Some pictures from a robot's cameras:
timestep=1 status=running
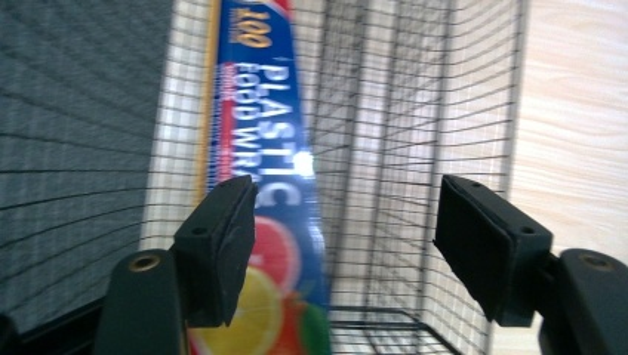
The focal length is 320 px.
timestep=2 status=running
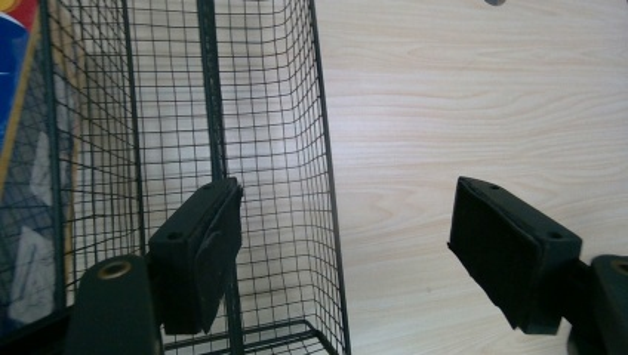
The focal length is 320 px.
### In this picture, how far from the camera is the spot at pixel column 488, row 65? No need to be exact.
40 cm

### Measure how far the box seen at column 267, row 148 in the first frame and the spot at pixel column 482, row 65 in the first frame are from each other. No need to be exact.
31 cm

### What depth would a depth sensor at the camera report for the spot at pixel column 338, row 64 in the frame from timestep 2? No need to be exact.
34 cm

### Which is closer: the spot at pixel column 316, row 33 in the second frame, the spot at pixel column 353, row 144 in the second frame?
The spot at pixel column 316, row 33 in the second frame

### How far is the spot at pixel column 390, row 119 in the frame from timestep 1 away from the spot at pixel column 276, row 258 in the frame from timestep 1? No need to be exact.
24 cm

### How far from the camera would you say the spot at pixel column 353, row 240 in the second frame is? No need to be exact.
33 cm

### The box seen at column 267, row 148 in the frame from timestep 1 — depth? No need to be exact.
14 cm

